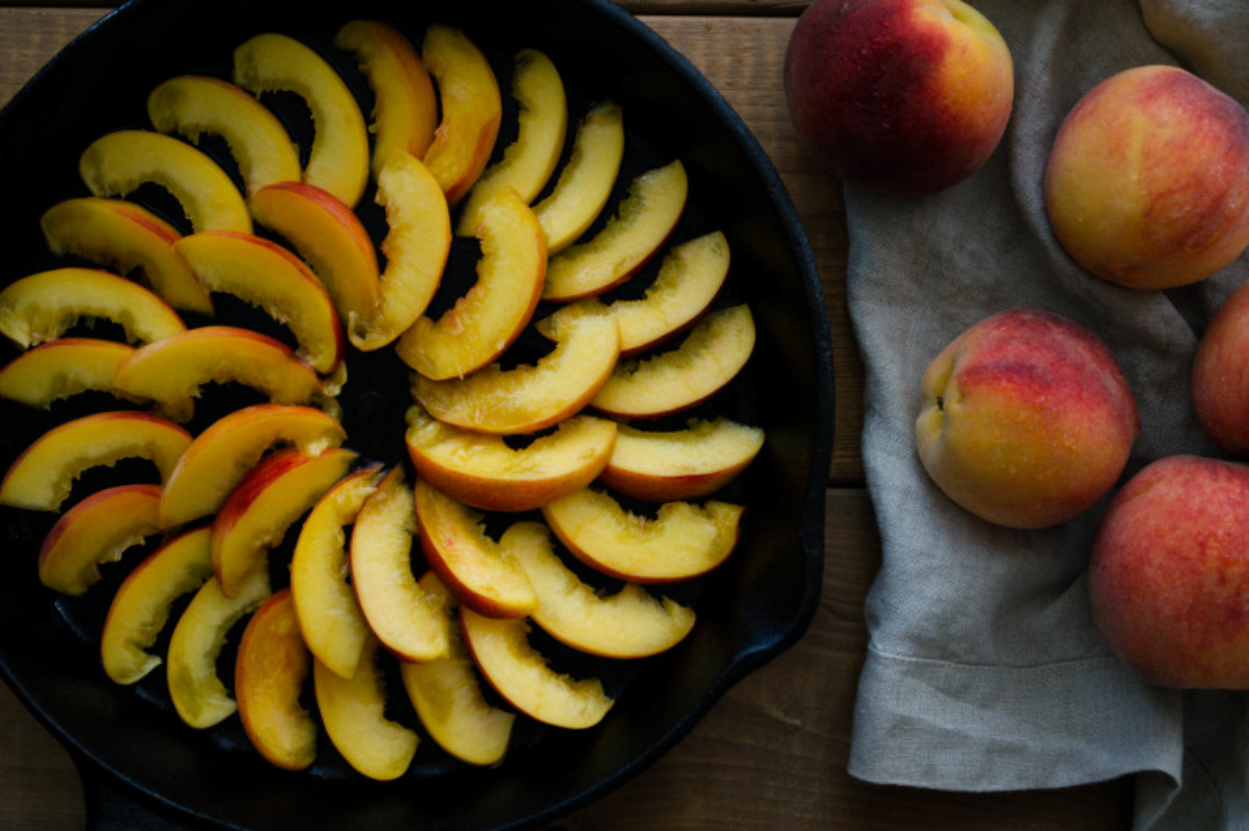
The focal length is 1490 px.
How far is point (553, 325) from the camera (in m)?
0.493
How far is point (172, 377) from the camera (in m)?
0.476
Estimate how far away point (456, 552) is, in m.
0.479
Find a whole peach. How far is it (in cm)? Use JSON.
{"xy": [1026, 419], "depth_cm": 46.1}
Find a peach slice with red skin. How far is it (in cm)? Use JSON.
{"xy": [224, 367], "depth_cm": 47.8}
